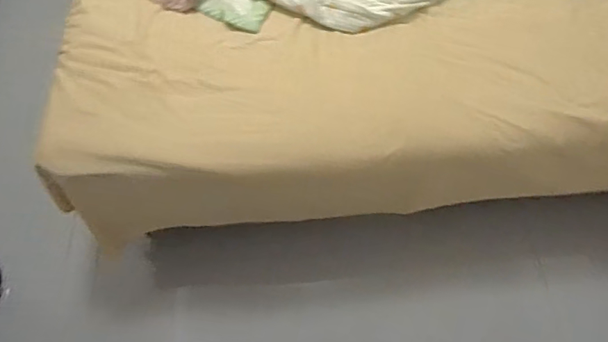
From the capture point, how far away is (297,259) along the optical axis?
1568mm

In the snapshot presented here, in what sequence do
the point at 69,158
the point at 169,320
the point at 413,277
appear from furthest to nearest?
the point at 169,320 → the point at 413,277 → the point at 69,158

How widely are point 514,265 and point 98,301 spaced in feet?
4.748

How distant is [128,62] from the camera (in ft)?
4.013

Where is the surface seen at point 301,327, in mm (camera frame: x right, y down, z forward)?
(-8, 536, 1615)

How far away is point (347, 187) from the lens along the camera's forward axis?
4.490 feet

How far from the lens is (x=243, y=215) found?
1466 mm

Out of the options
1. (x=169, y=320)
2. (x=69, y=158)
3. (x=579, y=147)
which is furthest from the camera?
(x=169, y=320)

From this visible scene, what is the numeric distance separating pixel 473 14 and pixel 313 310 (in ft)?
3.475

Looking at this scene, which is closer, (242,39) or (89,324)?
(242,39)

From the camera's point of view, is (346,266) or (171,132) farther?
(346,266)

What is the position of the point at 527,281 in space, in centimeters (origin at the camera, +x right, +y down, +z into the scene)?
(72.8, 36.2, 148.1)

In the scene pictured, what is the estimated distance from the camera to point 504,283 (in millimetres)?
1497

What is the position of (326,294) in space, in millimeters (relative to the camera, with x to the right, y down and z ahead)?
(80, 420, 1596)

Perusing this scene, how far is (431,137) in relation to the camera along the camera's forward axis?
111.7cm

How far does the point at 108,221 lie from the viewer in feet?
4.658

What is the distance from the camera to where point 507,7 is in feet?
4.019

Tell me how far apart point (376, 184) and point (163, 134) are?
598mm

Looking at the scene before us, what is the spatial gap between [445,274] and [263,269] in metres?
0.611

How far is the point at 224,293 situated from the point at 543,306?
107.5 cm

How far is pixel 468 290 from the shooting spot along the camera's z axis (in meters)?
1.516

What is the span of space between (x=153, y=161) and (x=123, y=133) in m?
0.105
